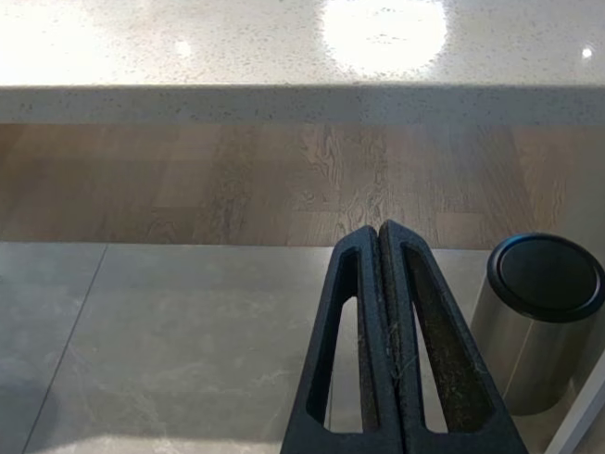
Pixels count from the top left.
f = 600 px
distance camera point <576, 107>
~0.48 meters
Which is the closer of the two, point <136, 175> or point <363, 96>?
point <363, 96>
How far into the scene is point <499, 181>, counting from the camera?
~1.62 meters
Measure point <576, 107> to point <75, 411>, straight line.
~1.10 meters
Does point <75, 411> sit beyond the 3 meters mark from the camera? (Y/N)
N
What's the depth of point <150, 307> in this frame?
~1.38 meters
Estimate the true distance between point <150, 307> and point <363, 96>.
~1.01 meters
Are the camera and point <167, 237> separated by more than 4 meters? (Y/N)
N
